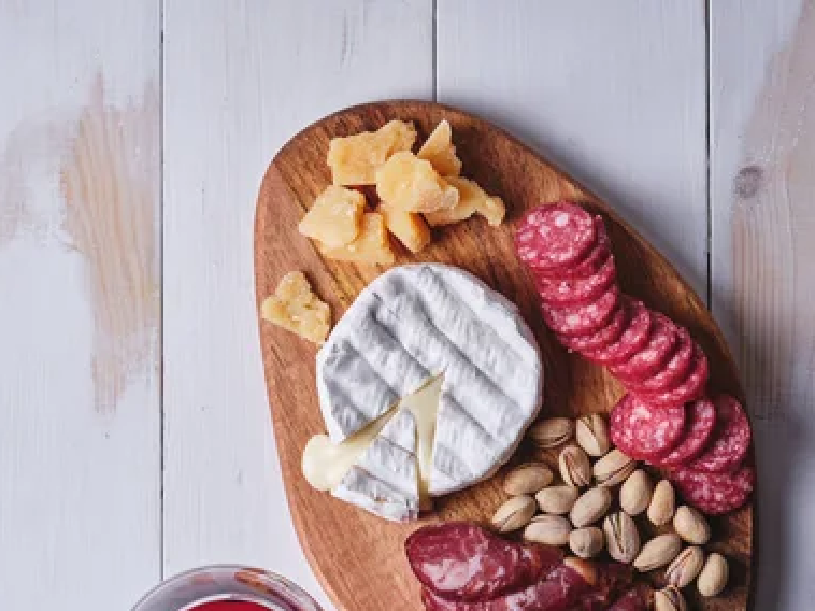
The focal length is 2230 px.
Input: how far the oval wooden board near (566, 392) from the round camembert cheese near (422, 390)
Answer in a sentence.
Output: The distance is about 72 mm.
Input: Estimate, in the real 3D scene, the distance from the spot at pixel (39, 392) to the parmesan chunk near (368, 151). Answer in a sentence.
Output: They're about 203 mm apart.
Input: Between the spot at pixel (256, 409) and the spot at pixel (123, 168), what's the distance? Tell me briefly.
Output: Estimated: 137 mm.
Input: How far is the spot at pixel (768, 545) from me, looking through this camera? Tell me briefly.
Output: Looks like 1093 mm.
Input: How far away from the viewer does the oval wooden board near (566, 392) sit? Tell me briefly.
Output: About 1074 mm.
